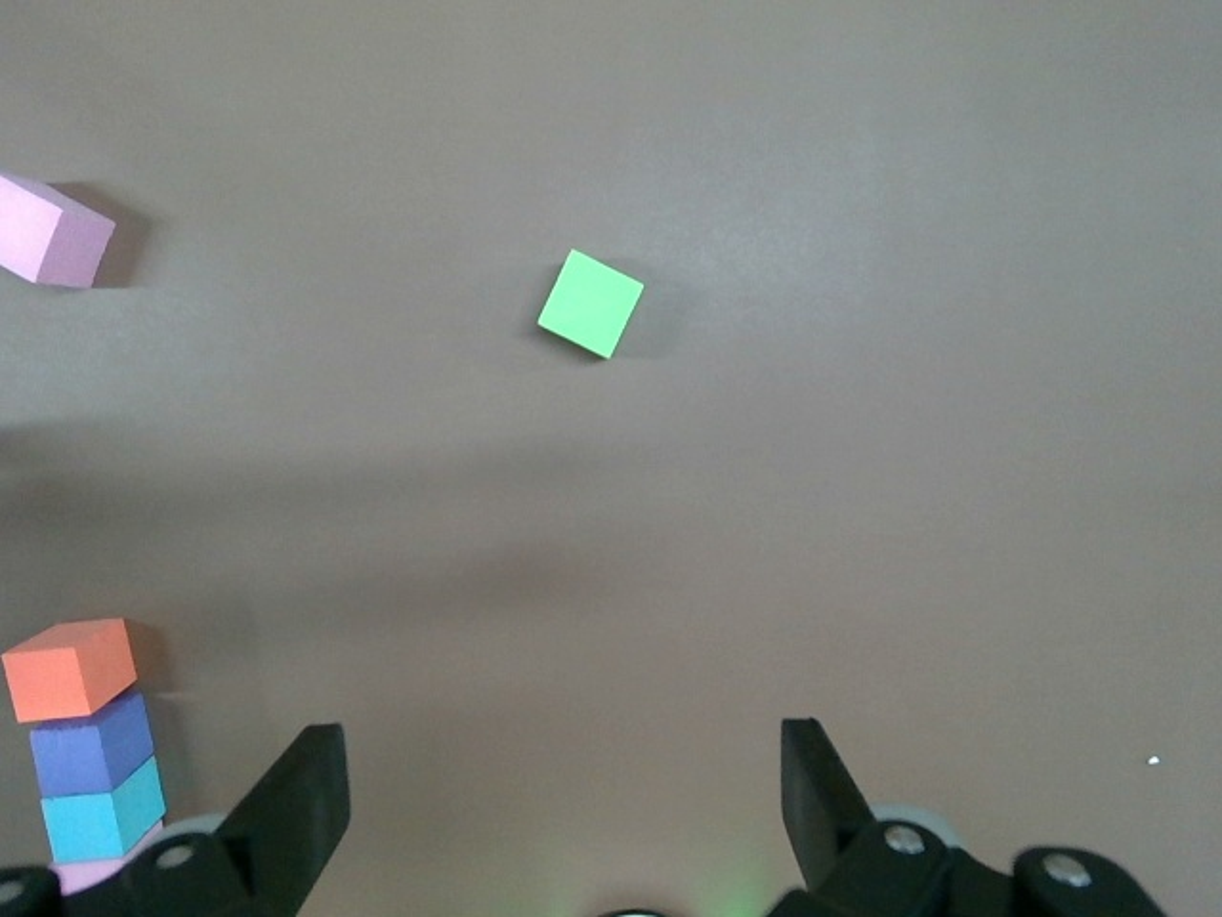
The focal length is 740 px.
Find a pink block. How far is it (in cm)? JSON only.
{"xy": [52, 239], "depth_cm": 53.8}
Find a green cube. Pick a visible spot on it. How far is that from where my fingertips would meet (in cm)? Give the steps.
Where the fingertips would meet: pixel (566, 730), depth ~ 16.4 cm
Green cube: pixel (587, 310), depth ~ 55.0 cm
Forward = object depth - fingertip depth = 55.0 - 16.4 = 38.6 cm
Right of the fingertips ~ -1.0 cm
Down from the fingertips ~ -17.2 cm
Total distance = sqrt(forward**2 + right**2 + down**2) = sqrt(38.6**2 + (-1.0)**2 + (-17.2)**2) = 42.3 cm
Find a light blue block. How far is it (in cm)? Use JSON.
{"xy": [100, 826], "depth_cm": 60.7}
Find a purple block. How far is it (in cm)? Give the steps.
Pixel: (86, 753)
Edges: (81, 717), (110, 792)
Size in pixels = sqrt((110 - 81)**2 + (792 - 717)**2) = 80 px
Actual size ~ 6.6 cm
Distance = focal length * actual size / size in pixels = 740 * 6.6 / 80 = 61.0 cm
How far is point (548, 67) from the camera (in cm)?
57.9
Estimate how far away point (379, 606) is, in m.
0.65
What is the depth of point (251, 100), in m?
0.58
